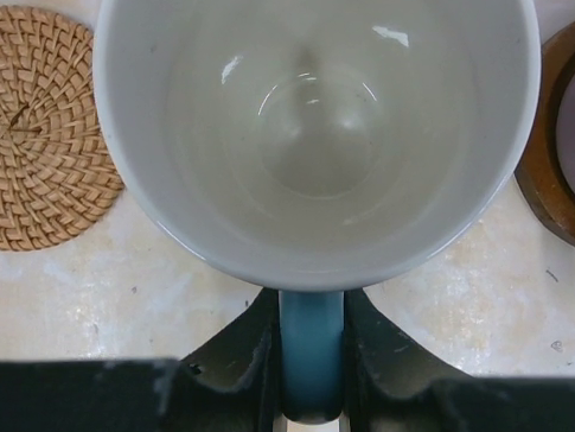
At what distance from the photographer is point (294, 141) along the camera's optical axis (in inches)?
6.38

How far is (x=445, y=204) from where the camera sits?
0.308 feet

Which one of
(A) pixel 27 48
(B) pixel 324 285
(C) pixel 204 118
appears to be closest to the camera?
(B) pixel 324 285

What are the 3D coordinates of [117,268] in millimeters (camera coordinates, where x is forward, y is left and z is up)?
(197, 71, -22)

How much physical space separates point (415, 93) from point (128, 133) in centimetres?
7.7

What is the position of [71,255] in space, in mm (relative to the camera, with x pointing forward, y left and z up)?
(197, 90, -17)

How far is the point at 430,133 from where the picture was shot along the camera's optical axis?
0.12 meters

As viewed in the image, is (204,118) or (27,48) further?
(27,48)

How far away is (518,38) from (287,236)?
0.07 m

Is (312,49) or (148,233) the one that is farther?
(148,233)

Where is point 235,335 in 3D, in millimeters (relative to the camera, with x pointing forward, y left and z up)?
(93, 10, -24)

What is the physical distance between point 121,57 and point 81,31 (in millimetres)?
125

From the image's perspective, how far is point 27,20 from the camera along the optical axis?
0.631 ft

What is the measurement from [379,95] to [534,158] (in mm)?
83

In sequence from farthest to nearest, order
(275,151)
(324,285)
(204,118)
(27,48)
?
(27,48) > (275,151) > (204,118) > (324,285)

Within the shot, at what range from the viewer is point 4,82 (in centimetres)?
19.1

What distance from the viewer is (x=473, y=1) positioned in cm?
9.2

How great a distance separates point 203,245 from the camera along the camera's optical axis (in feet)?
0.28

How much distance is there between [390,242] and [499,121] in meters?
0.03

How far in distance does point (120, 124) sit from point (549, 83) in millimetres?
174

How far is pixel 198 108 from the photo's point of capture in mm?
118

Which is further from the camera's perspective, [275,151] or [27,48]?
[27,48]

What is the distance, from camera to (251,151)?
0.15m
